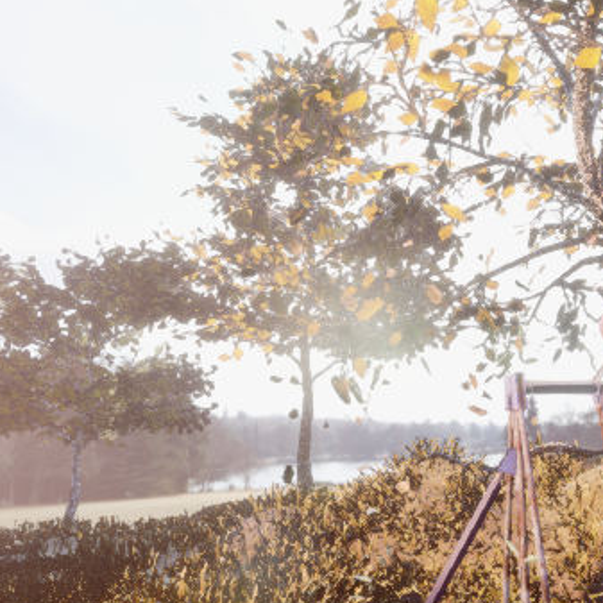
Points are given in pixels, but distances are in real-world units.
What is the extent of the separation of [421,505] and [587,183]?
508 inches

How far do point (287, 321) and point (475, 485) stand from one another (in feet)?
67.2

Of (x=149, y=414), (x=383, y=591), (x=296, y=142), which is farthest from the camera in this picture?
(x=296, y=142)

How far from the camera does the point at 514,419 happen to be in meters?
6.27

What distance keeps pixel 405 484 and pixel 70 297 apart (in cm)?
3084

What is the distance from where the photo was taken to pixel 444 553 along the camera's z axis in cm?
1791

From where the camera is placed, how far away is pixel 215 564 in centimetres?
1938

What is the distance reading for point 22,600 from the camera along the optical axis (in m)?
16.9

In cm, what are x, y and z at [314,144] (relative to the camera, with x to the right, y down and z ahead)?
(136, -1103, 4328)

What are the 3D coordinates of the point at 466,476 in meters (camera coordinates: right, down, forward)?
(5.95, 6.33, 19.29)

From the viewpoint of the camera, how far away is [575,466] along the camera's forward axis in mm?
20678

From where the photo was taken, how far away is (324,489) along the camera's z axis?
25397mm

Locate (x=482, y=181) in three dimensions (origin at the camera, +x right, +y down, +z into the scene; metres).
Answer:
(6.34, -4.06, 19.55)

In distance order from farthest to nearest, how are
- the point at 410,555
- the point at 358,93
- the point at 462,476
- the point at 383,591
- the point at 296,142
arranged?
the point at 296,142 > the point at 462,476 > the point at 410,555 > the point at 383,591 > the point at 358,93

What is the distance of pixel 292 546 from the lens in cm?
2103

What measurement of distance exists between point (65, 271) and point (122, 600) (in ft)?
87.2

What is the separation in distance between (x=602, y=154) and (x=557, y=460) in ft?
36.9

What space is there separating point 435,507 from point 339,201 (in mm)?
23295

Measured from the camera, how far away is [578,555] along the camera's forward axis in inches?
550

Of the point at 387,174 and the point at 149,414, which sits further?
the point at 149,414

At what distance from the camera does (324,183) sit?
1670 inches

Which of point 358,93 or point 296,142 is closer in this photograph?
point 358,93

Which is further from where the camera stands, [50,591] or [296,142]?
[296,142]
